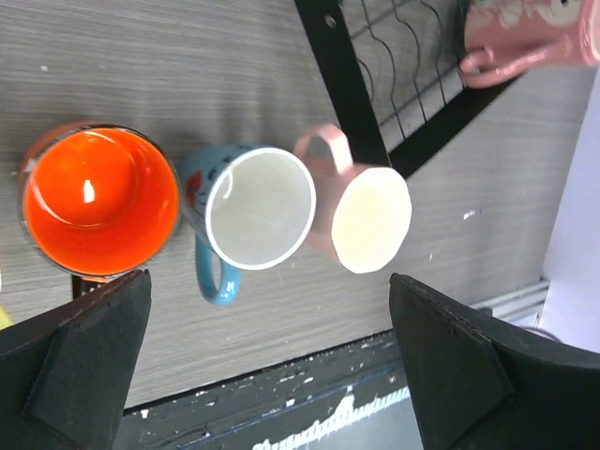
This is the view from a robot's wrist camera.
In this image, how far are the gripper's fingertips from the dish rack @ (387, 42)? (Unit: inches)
13.0 inches.
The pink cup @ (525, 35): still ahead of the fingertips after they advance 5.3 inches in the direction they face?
Yes.
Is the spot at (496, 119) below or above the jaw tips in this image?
Above.
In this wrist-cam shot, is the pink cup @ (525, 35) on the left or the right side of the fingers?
Right.
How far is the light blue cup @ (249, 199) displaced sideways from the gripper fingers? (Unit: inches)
0.7 inches to the left.
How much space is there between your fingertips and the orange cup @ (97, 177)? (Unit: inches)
7.9 inches.
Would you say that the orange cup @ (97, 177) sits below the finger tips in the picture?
No.
